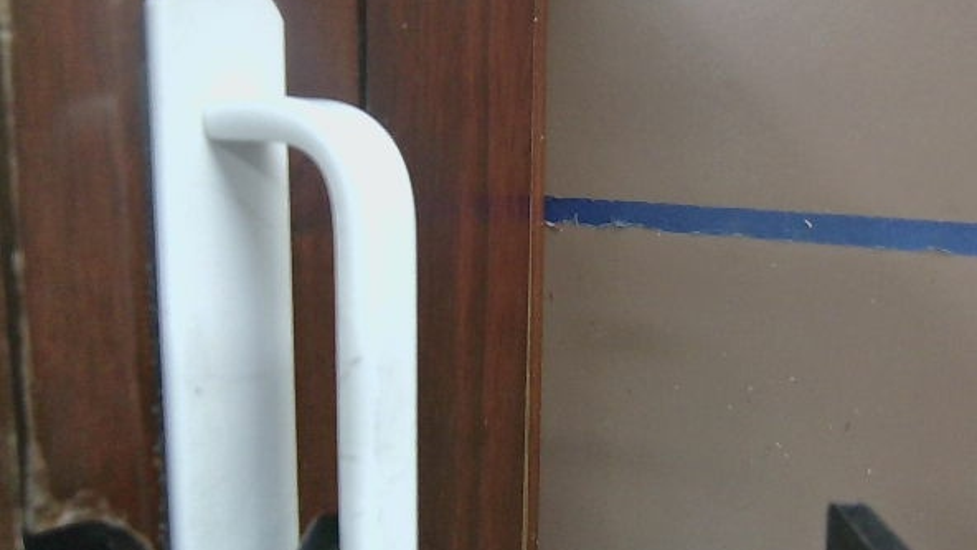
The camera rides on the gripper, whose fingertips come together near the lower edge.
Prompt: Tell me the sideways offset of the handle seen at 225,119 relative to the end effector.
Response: left: 2.4 in

